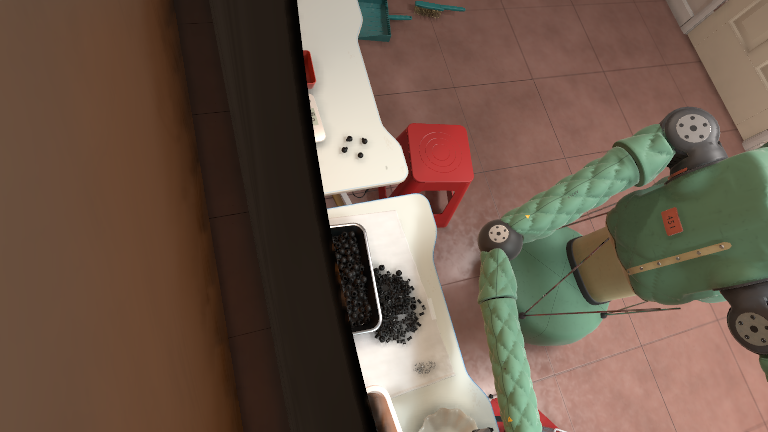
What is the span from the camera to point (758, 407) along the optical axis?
2099mm

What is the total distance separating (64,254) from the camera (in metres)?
0.384

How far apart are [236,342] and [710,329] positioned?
223.1cm

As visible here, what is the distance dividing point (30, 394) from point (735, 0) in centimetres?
349.7

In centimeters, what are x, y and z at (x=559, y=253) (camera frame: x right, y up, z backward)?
(74.4, -15.9, -187.4)

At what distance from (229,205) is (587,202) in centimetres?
137.2

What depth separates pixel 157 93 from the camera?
1.076 meters

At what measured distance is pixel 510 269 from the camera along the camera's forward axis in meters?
1.110

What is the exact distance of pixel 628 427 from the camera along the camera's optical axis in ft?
6.311

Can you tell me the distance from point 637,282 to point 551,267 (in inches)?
22.83

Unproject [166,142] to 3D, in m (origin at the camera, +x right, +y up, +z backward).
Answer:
(-0.528, 0.178, -1.072)

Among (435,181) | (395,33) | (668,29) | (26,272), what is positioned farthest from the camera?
(668,29)

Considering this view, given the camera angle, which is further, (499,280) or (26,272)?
(499,280)

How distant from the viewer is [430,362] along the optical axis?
47.43 inches

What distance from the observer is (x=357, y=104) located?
142.2 centimetres

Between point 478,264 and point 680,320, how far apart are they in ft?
3.503

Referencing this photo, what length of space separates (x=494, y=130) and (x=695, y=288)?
1.331m

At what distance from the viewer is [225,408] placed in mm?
1232

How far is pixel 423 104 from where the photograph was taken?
2236 mm

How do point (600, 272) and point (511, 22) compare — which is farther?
point (511, 22)

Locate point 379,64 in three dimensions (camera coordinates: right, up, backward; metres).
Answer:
(-0.023, 0.773, -2.255)

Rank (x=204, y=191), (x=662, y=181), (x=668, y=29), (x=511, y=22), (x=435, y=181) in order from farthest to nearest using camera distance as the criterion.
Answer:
(x=668, y=29) → (x=511, y=22) → (x=204, y=191) → (x=435, y=181) → (x=662, y=181)
